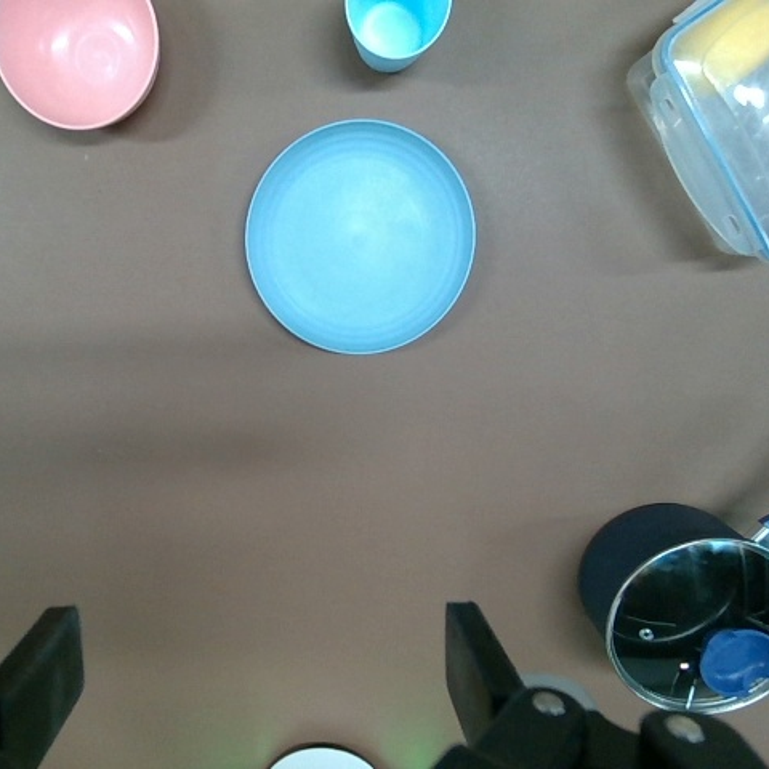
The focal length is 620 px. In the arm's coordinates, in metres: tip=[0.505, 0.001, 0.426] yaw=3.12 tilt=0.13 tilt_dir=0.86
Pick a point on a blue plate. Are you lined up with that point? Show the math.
Blue plate: at (361, 231)
Where the gripper would land: (328, 352)
Gap right in the picture ≈ 0.030 m
Gap up in the picture ≈ 0.110 m
Picture right, in the arm's axes = (cos(yaw), sin(yaw)) = (cos(3.12), sin(3.12)) = (-1.000, 0.022)
Picture up, in the arm's axes = (-sin(yaw), cos(yaw)) = (-0.022, -1.000)
Move = gap right · picture right + gap up · picture up = 0.030 · (-1.000, 0.022) + 0.110 · (-0.022, -1.000) = (-0.032, -0.109) m
New position = tip + move = (0.505, 0.001) + (-0.032, -0.109) = (0.473, -0.108) m
Distance to move = √((-0.032)² + (-0.109)²) = 0.114 m
Lined up (within 0.02 m)? 0.114 ≥ 0.02, so no
